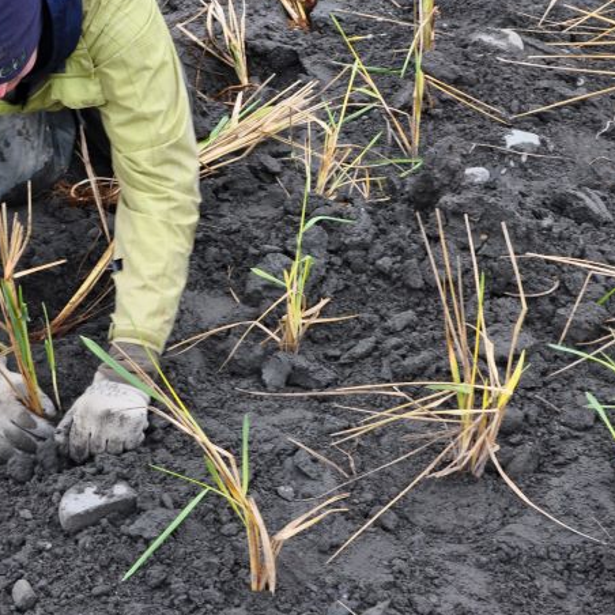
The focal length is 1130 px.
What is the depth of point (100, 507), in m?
2.21
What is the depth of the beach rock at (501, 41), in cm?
358.8
